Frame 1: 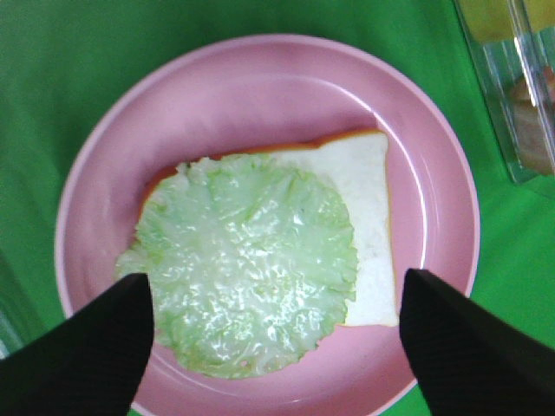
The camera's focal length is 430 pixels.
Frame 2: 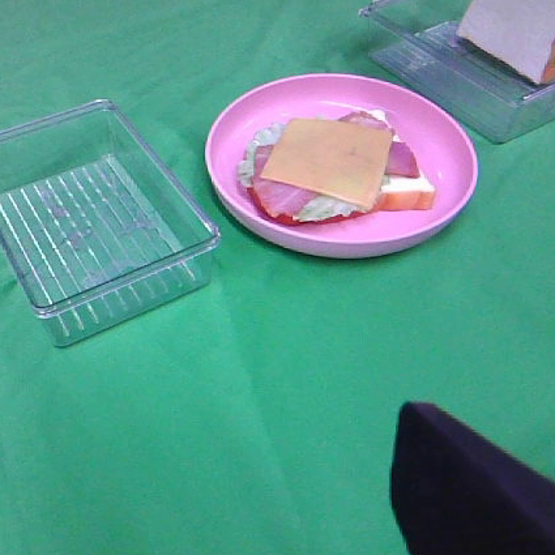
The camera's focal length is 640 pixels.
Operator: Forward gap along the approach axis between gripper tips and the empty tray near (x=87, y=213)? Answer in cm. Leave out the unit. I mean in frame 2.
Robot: 40
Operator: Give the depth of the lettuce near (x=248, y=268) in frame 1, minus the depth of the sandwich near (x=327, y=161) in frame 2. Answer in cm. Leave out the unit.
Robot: -28
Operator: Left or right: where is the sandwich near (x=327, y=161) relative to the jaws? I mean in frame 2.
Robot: right
